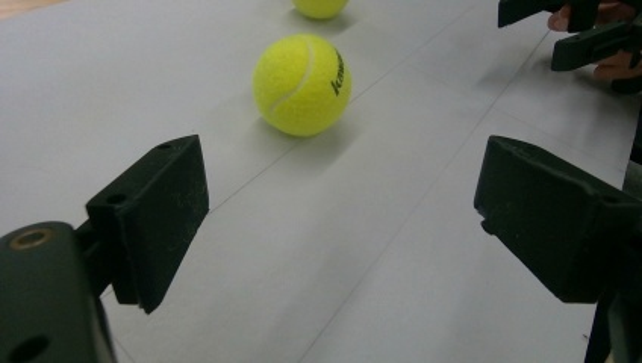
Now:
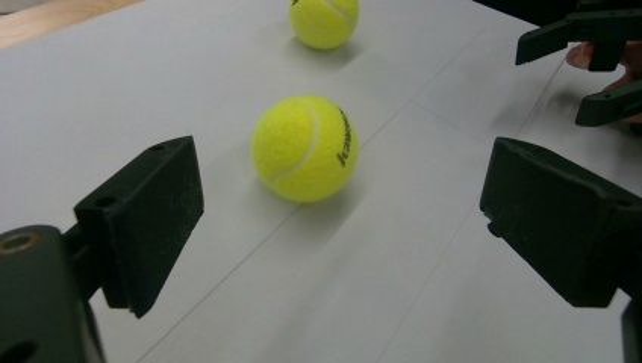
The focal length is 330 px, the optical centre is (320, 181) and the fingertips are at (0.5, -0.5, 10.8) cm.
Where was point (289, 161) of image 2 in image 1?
[287, 86]
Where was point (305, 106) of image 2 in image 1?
[301, 39]
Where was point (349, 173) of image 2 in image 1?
[343, 106]
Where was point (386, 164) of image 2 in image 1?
[379, 111]
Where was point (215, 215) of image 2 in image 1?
[217, 148]
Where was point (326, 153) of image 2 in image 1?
[321, 79]
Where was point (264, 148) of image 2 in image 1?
[263, 78]
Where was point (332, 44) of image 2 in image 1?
[328, 13]
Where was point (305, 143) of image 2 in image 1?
[302, 69]
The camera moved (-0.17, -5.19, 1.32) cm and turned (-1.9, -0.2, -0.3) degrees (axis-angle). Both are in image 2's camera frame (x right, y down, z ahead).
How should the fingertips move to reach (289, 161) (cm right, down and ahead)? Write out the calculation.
In image 1: (287, 86)
Lens distortion: small
Corrected for the turn = (287, 86) rotated by (1.9, 0.2, 0.3) degrees = (288, 74)
Shift in y = 74 − 161 = -87 px
Pixels from centre = 74 − 181 = -107 px
Depth = (focal length × move down − pixels from centre × move ahead) ÷ shift = (330 × (-5.19) − (-107) × 1.32) ÷ (-87) = (-1712.7 − (-141.24)) ÷ (-87) = -1571.46 ÷ (-87) = 18.1 cm
Right of the camera = (x − centre x) × depth ÷ focal length = (289 − 320) × 18.1 ÷ 330 = -1.7 cm
Down from the camera = (y − centre y) × depth ÷ focal length = (161 − 181) × 18.1 ÷ 330 = -1.1 cm
Offset = (right, down, depth) − fingertips = (-1.7, -1.1, 18.1) − (0.5, -0.5, 10.8) = (-2.2, -0.6, 7.3) cm
Between the fingers? no
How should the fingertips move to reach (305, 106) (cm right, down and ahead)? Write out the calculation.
In image 1: (301, 39)
Lens distortion: small
Corrected for the turn = (301, 39) rotated by (1.9, 0.2, 0.3) degrees = (303, 26)
Shift in y = 26 − 106 = -80 px
Pixels from centre = 26 − 181 = -155 px
Depth = (focal length × move down − pixels from centre × move ahead) ÷ shift = (330 × (-5.19) − (-155) × 1.32) ÷ (-80) = (-1712.7 − (-204.6)) ÷ (-80) = -1508.1 ÷ (-80) = 18.9 cm
Right of the camera = (x − centre x) × depth ÷ focal length = (305 − 320) × 18.9 ÷ 330 = -0.9 cm
Down from the camera = (y − centre y) × depth ÷ focal length = (106 − 181) × 18.9 ÷ 330 = -4.3 cm
Offset = (right, down, depth) − fingertips = (-0.9, -4.3, 18.9) − (0.5, -0.5, 10.8) = (-1.4, -3.8, 8.1) cm
Between the fingers? no
